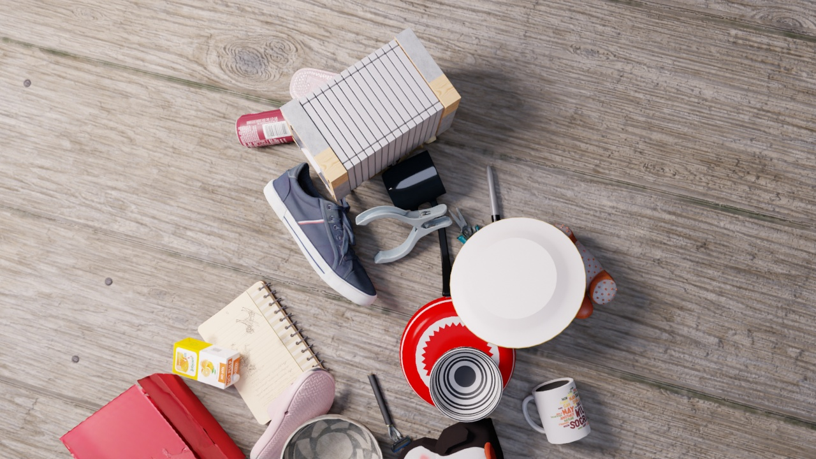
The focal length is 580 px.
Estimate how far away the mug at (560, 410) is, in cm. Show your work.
Opposite edges: (544, 381), (566, 443)
Actual span ~ 11.4 cm
Span in pixels = sqrt((566 - 544)**2 + (443 - 381)**2) = 66 px
Distance from the camera = focal length * actual span / span in pixels = 580 * 11.4 / 66 = 100.2 cm
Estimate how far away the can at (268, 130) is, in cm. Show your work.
Opposite edges: (237, 135), (288, 127)
Actual span ~ 9.8 cm
Span in pixels = sqrt((288 - 237)**2 + (135 - 127)**2) = 52 px
Distance from the camera = focal length * actual span / span in pixels = 580 * 9.8 / 52 = 109.3 cm
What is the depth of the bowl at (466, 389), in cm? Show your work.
Opposite edges: (428, 385), (503, 386)
Actual span ~ 12.6 cm
Span in pixels = sqrt((503 - 428)**2 + (386 - 385)**2) = 75 px
Distance from the camera = focal length * actual span / span in pixels = 580 * 12.6 / 75 = 97.4 cm
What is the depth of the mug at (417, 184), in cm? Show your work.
Opposite edges: (412, 155), (434, 205)
Actual span ~ 9.9 cm
Span in pixels = sqrt((434 - 412)**2 + (205 - 155)**2) = 55 px
Distance from the camera = focal length * actual span / span in pixels = 580 * 9.9 / 55 = 104.4 cm
